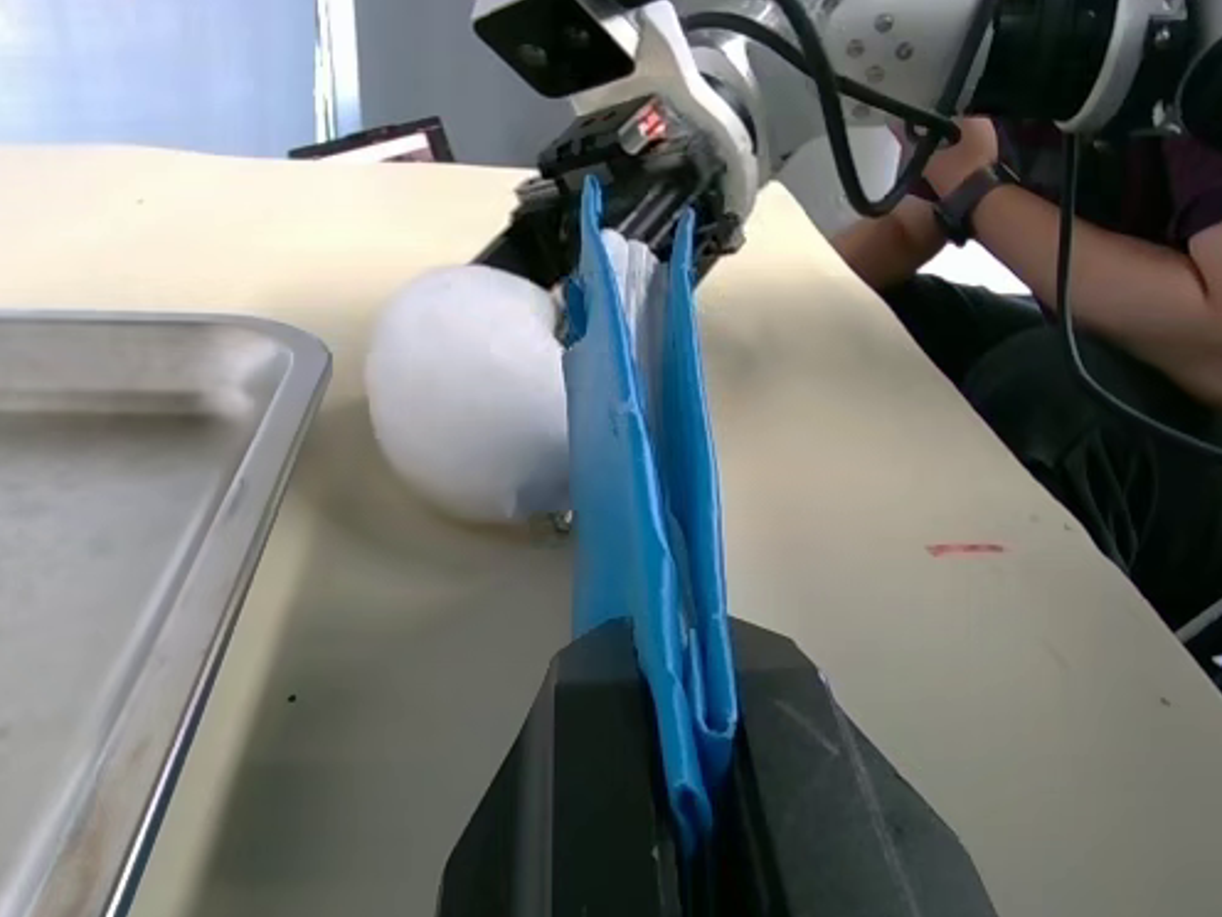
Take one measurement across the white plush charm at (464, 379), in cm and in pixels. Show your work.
True span ≈ 6.6 cm
Opposite edges: (459, 267), (472, 518)
Span in the image = √((472 − 459)² + (518 − 267)²) = 251 px
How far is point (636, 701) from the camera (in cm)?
7.2
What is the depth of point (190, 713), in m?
0.160
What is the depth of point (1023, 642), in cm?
21.4
